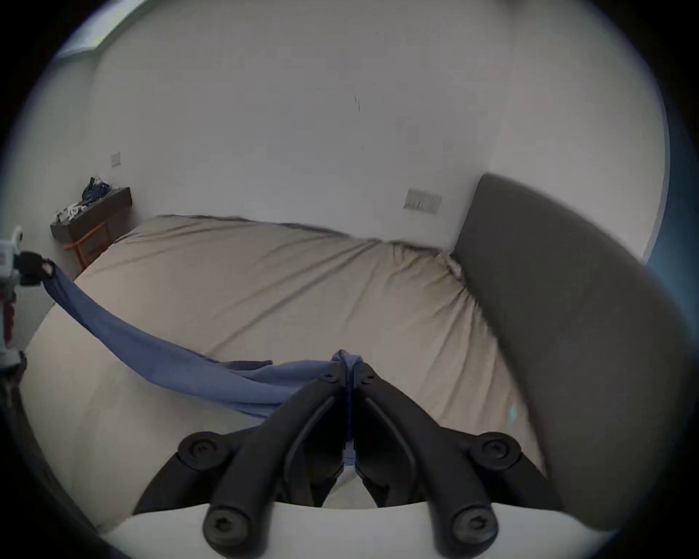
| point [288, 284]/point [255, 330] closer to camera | Point [255, 330] |
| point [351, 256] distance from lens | 87.4cm |
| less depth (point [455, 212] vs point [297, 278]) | Point [297, 278] |
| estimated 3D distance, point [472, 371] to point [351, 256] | 62.8cm |
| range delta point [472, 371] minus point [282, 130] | -26.8cm |
